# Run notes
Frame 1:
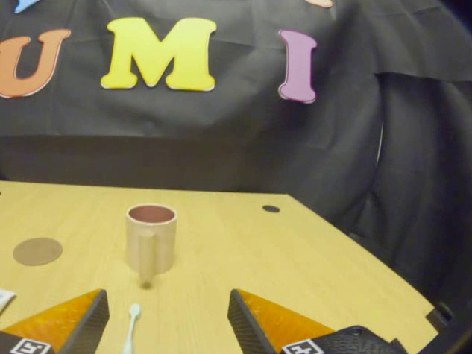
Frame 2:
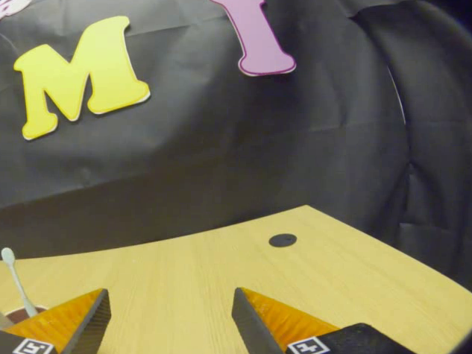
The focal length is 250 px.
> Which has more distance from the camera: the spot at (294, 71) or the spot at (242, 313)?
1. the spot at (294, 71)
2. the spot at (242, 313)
1
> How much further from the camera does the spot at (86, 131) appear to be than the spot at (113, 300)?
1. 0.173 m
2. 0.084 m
1
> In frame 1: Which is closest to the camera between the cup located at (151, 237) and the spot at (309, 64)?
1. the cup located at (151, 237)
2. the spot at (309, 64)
1
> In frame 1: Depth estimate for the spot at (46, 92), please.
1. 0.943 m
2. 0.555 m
2
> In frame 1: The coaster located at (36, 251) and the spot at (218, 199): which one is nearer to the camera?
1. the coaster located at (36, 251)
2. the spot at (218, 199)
1
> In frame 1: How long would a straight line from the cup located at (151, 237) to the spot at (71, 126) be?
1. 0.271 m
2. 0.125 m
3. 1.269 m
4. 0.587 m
4
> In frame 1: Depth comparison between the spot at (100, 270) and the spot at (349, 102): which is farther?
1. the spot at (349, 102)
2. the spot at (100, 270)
1
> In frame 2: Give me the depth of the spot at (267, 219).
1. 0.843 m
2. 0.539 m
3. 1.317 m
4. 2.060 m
2
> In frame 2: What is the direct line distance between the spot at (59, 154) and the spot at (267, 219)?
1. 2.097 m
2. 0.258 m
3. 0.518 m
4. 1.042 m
3
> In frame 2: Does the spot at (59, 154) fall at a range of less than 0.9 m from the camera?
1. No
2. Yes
2
